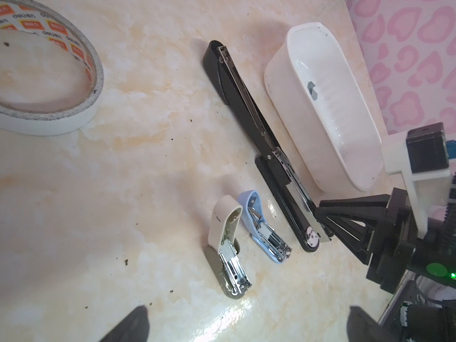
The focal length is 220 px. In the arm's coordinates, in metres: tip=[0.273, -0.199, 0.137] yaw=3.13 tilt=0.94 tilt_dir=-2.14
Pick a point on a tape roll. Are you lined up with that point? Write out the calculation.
Tape roll: at (38, 21)
Spot straight below the gripper: (155, 292)
Offset right in the image: about -0.113 m
Offset up in the image: about 0.191 m
Image right, in the arm's axes = (cos(yaw), sin(yaw)) = (cos(3.13), sin(3.13)) = (-1.000, 0.012)
Image up, in the arm's axes = (-sin(yaw), cos(yaw)) = (-0.012, -1.000)
Move = offset right * image right + offset up * image up = -0.113 * (-1.000, 0.012) + 0.191 * (-0.012, -1.000) = (0.111, -0.192) m
New position = tip + move = (0.273, -0.199) + (0.111, -0.192) = (0.384, -0.391) m
Distance to move = sqrt(0.111^2 + (-0.192)^2) = 0.222 m
Lined up (within 0.02 m)? 0.222 >= 0.02, so no
